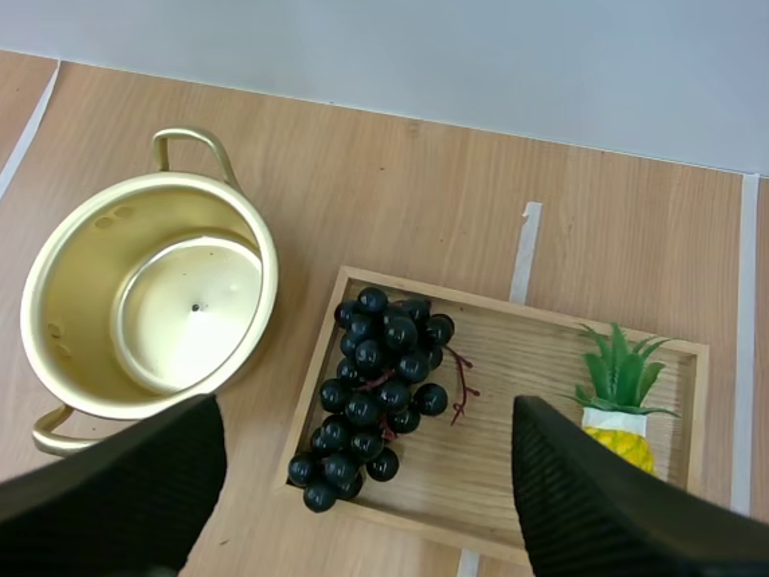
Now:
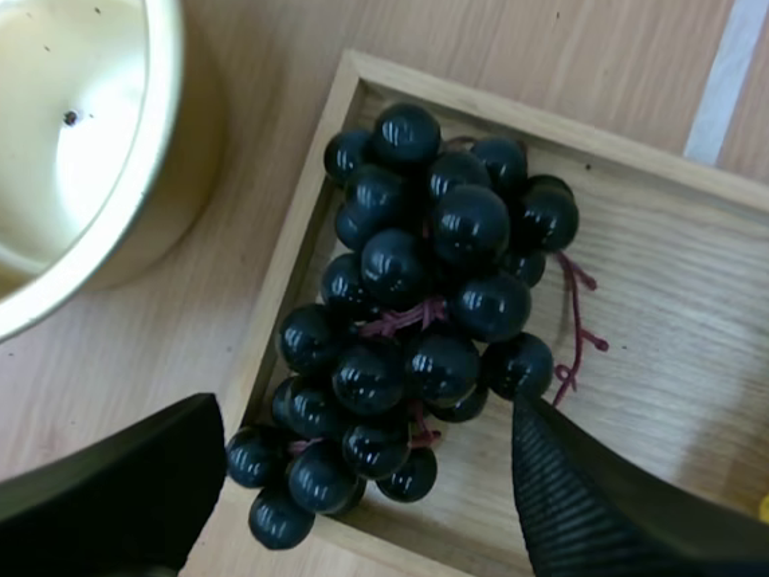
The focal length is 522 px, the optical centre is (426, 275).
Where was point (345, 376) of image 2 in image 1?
[351, 407]
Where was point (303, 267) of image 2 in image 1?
[324, 371]
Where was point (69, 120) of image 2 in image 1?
[194, 308]
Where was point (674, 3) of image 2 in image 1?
[494, 231]
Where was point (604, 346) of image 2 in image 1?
[477, 394]
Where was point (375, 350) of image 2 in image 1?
[363, 393]
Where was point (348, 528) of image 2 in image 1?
[354, 506]
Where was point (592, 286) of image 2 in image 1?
[470, 366]
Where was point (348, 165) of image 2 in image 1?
[346, 316]
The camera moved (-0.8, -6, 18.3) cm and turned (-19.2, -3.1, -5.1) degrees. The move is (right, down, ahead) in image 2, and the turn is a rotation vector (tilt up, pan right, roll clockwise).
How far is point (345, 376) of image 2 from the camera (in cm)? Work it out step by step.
In image 1: (351, 407)
Lens distortion: small
Corrected for the turn = (351, 407) rotated by (19.2, 3.1, 5.1) degrees = (378, 223)
Parallax in y = 223 - 376 = -153 px
Pixels from centre = 223 - 275 = -52 px
Depth = (focal length × move down - pixels from centre × move ahead) / parallax = (522 × (-6) - (-52) × 18.3) / (-153) = (-3132 - (-951.6)) / (-153) = -2180.4 / (-153) = 14.3 cm
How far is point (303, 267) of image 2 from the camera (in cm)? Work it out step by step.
In image 1: (324, 371)
Lens distortion: small
Corrected for the turn = (324, 371) rotated by (19.2, 3.1, 5.1) degrees = (353, 186)
Parallax in y = 186 - 267 = -81 px
Pixels from centre = 186 - 275 = -89 px
Depth = (focal length × move down - pixels from centre × move ahead) / parallax = (522 × (-6) - (-89) × 18.3) / (-81) = (-3132 - (-1628.7)) / (-81) = -1503.3 / (-81) = 18.6 cm
